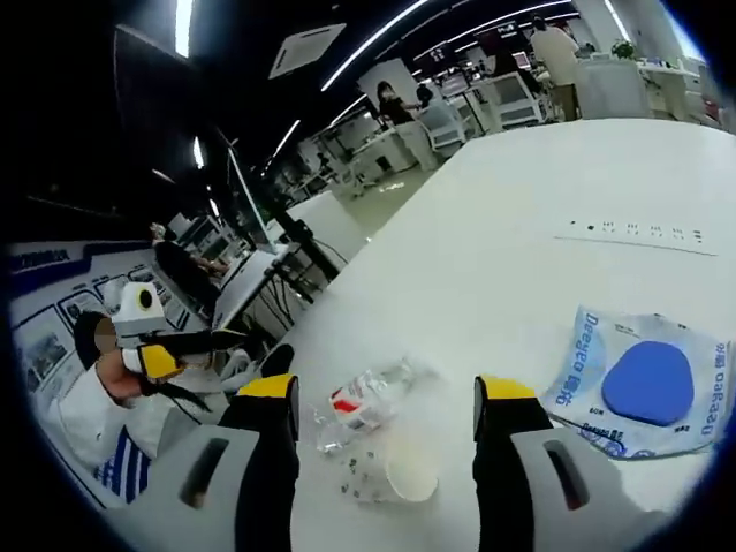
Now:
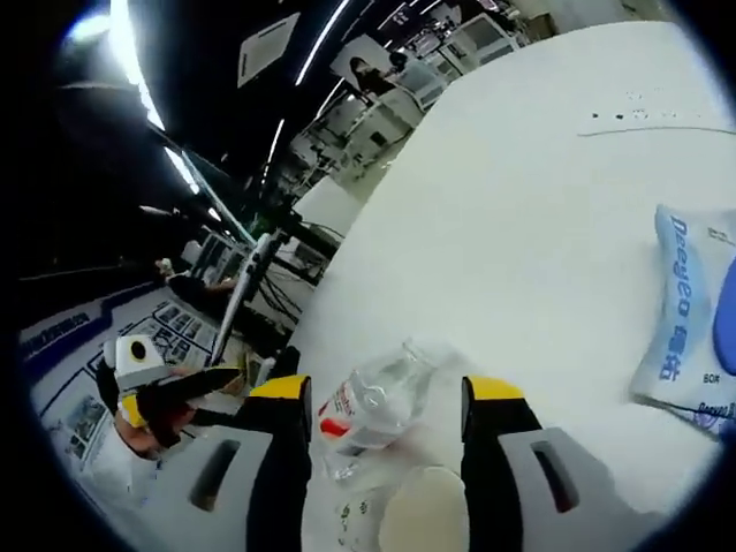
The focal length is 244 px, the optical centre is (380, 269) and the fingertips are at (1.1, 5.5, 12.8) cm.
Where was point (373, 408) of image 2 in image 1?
[380, 395]
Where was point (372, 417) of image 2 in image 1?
[377, 401]
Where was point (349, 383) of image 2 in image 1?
[362, 376]
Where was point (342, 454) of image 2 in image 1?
[348, 426]
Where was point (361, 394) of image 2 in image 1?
[372, 384]
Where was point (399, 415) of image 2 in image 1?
[391, 404]
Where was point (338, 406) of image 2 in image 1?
[351, 391]
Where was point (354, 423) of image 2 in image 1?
[363, 403]
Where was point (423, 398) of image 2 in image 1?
[407, 398]
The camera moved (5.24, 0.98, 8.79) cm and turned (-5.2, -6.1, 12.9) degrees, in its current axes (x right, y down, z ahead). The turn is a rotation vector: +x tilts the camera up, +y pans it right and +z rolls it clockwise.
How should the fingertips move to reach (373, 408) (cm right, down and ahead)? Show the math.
Match in image 1: (380, 395)
Lens distortion: too large to triangulate
Depth by eye ≈ 14.3 cm
Right of the camera ≈ -0.5 cm
Down from the camera ≈ 9.2 cm
Offset = (right, down, depth) − fingertips = (-0.5, 9.2, 14.3) − (1.1, 5.5, 12.8) = (-1.6, 3.7, 1.5) cm
Would the fingertips close on that exact spot? no
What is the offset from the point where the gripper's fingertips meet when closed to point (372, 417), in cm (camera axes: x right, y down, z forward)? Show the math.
Match in image 1: (377, 401)
Lens distortion: too large to triangulate
Depth by eye ≈ 14.1 cm
Right of the camera ≈ -0.6 cm
Down from the camera ≈ 9.9 cm
Offset = (right, down, depth) − fingertips = (-0.6, 9.9, 14.1) − (1.1, 5.5, 12.8) = (-1.7, 4.4, 1.3) cm
Would the fingertips close on that exact spot? no
